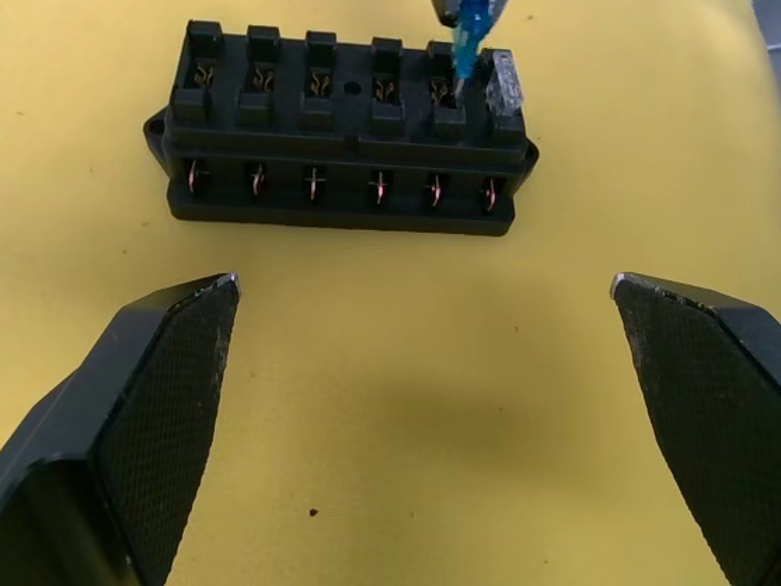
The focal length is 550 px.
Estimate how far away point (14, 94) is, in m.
0.153
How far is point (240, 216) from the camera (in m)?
0.137
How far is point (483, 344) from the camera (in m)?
0.127
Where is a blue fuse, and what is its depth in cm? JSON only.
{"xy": [476, 21], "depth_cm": 9.7}
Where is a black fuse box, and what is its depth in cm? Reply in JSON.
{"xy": [313, 131], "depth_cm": 12.6}
